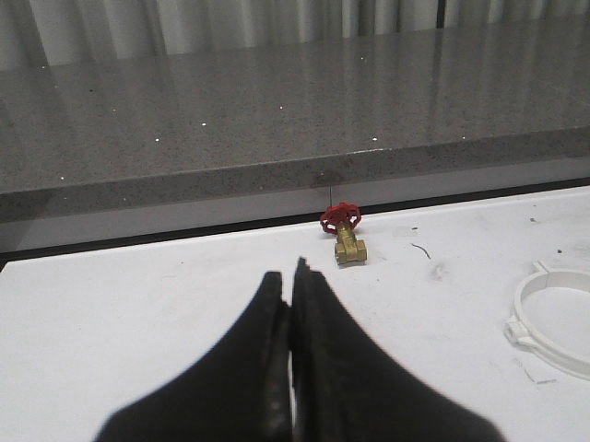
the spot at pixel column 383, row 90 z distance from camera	75 centimetres
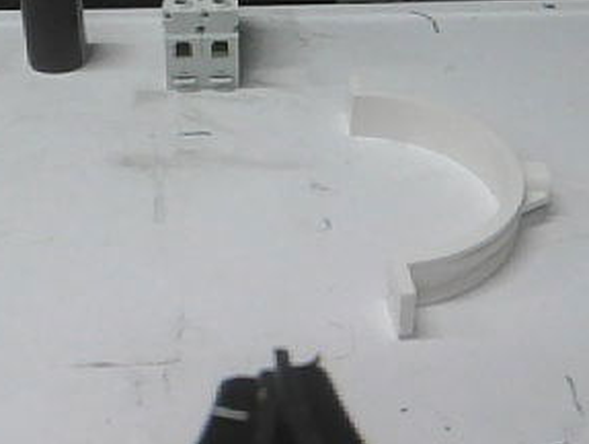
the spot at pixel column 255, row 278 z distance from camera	37 centimetres
